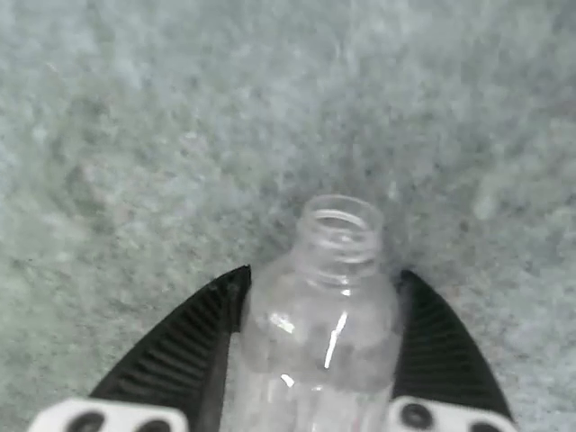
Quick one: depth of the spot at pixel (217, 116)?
Roughly 4.2 inches.

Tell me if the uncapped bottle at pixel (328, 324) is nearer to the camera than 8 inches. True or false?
True.

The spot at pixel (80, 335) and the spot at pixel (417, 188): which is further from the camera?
The spot at pixel (80, 335).

